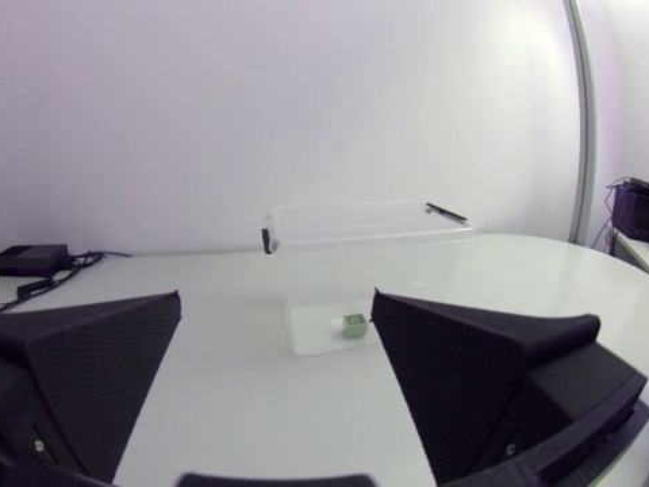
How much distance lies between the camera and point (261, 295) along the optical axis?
574 mm

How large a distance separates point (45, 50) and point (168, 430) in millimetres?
960

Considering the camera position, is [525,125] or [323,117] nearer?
[323,117]

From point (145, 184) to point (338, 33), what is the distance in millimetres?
640

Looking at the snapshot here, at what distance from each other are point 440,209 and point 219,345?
40.5 cm

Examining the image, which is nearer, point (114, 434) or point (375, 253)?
point (114, 434)

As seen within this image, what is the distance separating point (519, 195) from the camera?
0.984 m

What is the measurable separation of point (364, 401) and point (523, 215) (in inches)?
41.39

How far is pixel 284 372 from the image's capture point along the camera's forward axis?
0.377 meters

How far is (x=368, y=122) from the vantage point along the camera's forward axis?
0.759 meters

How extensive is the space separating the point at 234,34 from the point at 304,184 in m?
0.429

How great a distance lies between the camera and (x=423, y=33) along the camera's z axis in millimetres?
707

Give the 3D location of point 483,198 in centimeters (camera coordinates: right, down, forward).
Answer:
(54.6, -14.1, 93.7)

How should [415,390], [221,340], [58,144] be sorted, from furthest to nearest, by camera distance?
[58,144] > [221,340] > [415,390]

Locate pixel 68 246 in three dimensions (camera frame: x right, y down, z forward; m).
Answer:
(-0.728, 0.025, 0.656)

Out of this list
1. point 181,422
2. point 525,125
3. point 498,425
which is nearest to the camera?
point 498,425

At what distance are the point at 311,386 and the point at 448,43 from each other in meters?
0.947

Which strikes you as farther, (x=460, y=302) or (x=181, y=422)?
(x=460, y=302)

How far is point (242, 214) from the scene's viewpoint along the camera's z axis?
2.490 feet

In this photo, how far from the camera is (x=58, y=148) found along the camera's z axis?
1.839 feet

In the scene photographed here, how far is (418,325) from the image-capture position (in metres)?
0.082

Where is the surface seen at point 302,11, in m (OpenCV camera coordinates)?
(-0.033, -0.585, 0.616)

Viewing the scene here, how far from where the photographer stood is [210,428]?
0.275 meters
